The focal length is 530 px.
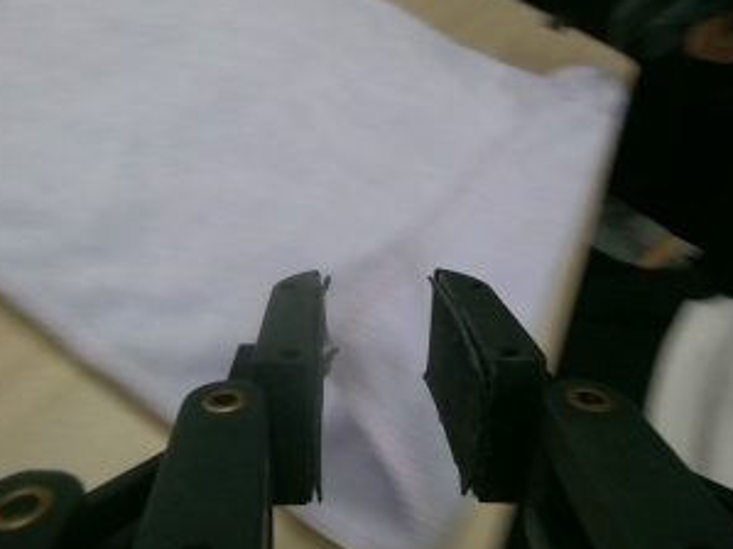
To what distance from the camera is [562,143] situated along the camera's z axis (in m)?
0.374

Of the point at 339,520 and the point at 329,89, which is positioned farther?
the point at 329,89

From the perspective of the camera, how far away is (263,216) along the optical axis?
237 mm

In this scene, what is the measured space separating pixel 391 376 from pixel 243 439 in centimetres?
14.0

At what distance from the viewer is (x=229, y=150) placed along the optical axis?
257mm

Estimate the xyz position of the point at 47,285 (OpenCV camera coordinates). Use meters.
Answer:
(-0.110, 0.004, 0.175)

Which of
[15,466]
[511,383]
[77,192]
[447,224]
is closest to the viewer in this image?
[511,383]

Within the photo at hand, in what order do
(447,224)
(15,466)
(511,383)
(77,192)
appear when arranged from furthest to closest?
1. (447,224)
2. (77,192)
3. (15,466)
4. (511,383)

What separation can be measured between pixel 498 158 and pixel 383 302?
0.531ft

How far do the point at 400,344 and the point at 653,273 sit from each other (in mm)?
270

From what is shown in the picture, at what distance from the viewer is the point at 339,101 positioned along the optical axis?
0.324 metres

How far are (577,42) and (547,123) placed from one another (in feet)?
0.775

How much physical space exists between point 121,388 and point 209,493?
12.8cm

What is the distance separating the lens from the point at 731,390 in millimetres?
303

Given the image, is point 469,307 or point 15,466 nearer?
point 469,307

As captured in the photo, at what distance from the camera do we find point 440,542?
0.553ft

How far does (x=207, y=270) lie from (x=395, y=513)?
11.2 cm

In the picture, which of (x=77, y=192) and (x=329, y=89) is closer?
(x=77, y=192)

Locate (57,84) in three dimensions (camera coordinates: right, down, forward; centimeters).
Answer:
(-14.7, -9.0, 24.2)

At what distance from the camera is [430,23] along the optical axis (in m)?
0.456

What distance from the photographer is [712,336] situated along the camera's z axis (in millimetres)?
341

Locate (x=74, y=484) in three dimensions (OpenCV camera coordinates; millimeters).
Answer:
(-31, 22, 54)

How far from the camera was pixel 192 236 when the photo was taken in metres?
0.214
